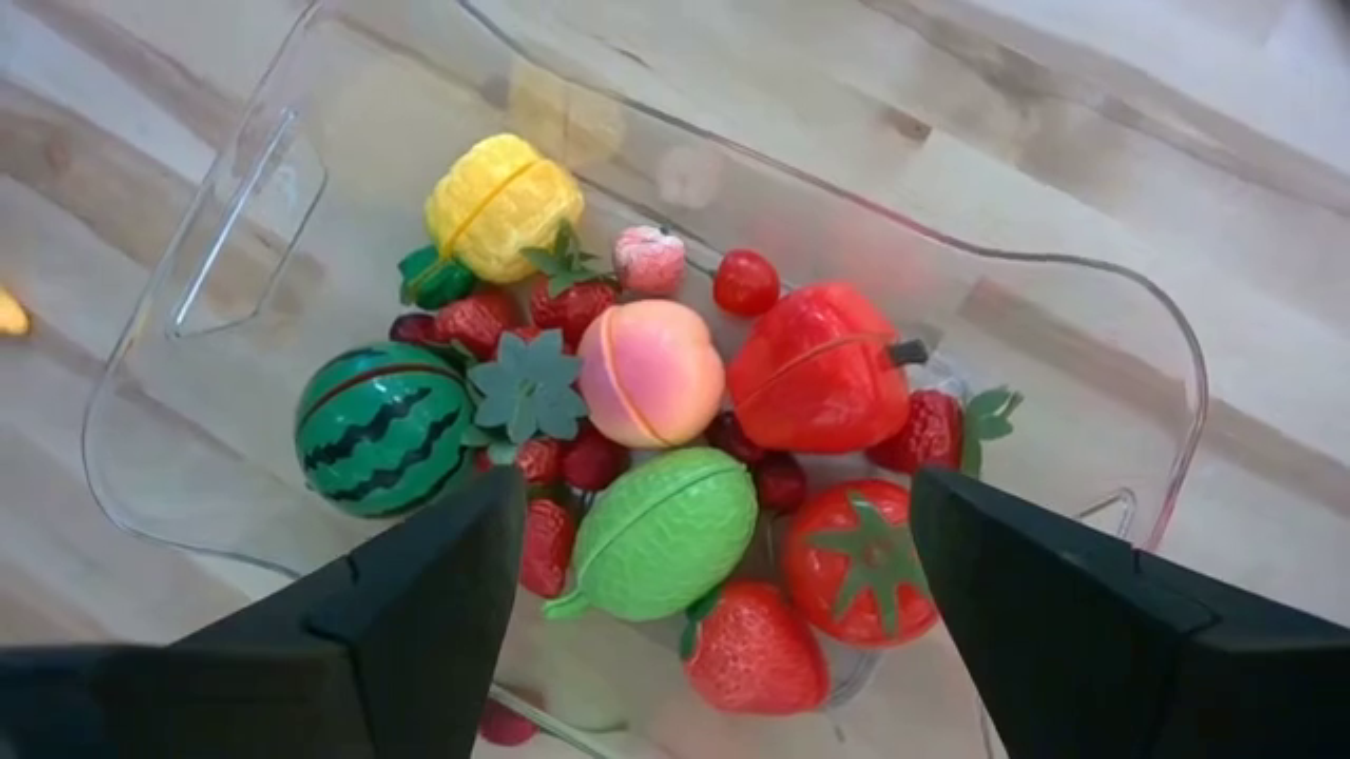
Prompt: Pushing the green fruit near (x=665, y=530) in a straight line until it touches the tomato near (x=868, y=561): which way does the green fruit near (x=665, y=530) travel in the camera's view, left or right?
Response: Right

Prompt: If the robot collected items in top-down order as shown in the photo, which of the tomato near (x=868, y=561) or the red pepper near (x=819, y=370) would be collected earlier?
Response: The red pepper

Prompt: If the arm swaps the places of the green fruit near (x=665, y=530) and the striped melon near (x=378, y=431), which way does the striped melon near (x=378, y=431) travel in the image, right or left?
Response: Right

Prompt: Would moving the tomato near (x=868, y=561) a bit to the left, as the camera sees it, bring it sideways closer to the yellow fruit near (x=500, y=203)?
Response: Yes

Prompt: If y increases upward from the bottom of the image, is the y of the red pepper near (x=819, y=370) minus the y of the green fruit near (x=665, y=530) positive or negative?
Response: Positive

